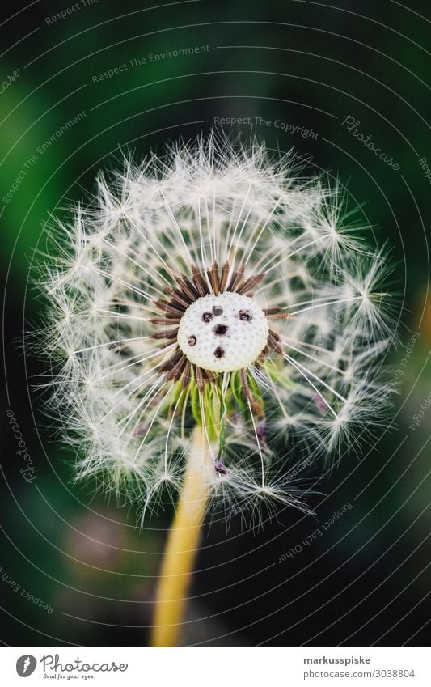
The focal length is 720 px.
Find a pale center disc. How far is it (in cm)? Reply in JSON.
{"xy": [223, 332], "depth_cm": 8.0}
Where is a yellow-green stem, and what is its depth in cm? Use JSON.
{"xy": [183, 544], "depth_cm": 9.9}
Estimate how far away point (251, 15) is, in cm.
9.6
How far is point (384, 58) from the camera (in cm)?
9.7
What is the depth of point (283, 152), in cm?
9.5
